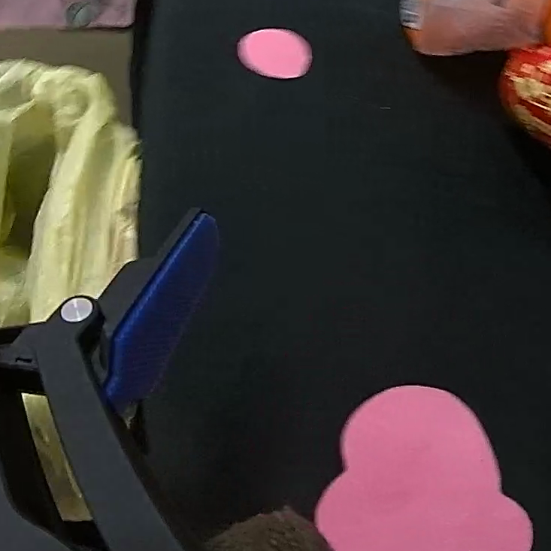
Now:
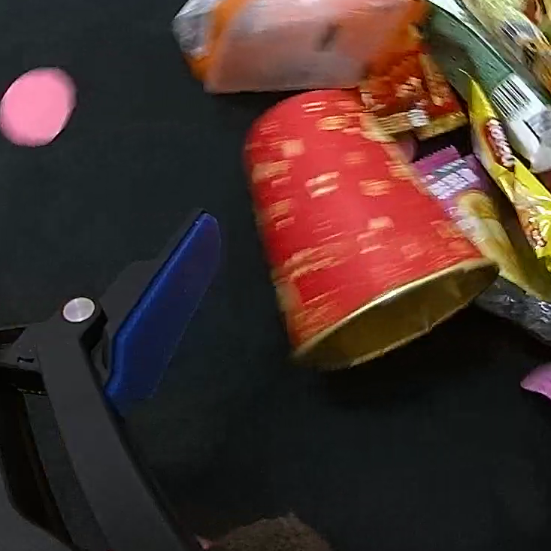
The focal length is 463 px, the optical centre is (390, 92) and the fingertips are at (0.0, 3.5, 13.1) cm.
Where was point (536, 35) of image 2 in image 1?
out of view
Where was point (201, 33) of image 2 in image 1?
[418, 12]
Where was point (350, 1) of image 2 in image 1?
out of view
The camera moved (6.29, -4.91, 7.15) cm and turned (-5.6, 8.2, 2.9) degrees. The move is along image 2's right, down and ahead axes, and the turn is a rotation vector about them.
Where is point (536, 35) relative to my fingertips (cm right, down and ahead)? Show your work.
Match in image 1: out of view, so can't triangulate
Depth ≈ 20.2 cm
Right of the camera ≈ 6.6 cm
Down from the camera ≈ -2.6 cm
From the fingertips = (right, down, depth) - fingertips = (6.6, -2.6, 20.2) - (0.0, 3.5, 13.1) = (6.6, -6.1, 7.1) cm
Between the fingers? no
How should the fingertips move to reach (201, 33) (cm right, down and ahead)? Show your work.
Match in image 1: (418, 12)
Lens distortion: too large to triangulate
Depth ≈ 20.5 cm
Right of the camera ≈ -9.0 cm
Down from the camera ≈ -2.8 cm
From the fingertips = (right, down, depth) - fingertips = (-9.0, -2.8, 20.5) - (0.0, 3.5, 13.1) = (-9.0, -6.3, 7.4) cm
Between the fingers? no
